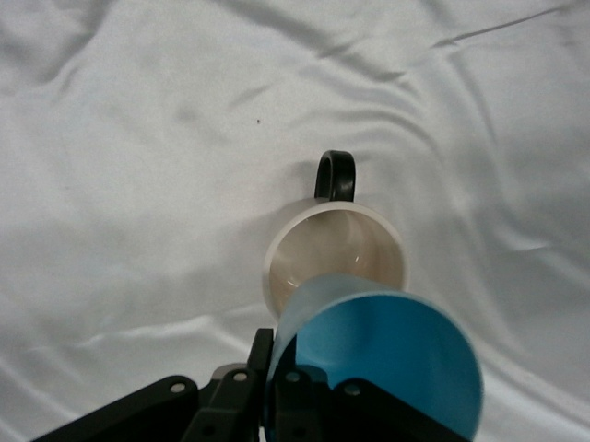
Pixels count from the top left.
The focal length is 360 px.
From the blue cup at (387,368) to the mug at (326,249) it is 134 mm.
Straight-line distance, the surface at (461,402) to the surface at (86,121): 299 mm.
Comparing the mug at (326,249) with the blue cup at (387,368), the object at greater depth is the mug.
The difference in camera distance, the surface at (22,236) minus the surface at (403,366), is 105 mm.
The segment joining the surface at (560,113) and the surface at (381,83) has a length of 165 mm.
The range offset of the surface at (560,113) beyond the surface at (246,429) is 214 mm.
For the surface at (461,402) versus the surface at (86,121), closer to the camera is the surface at (461,402).
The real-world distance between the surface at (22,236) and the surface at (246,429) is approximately 276 mm.
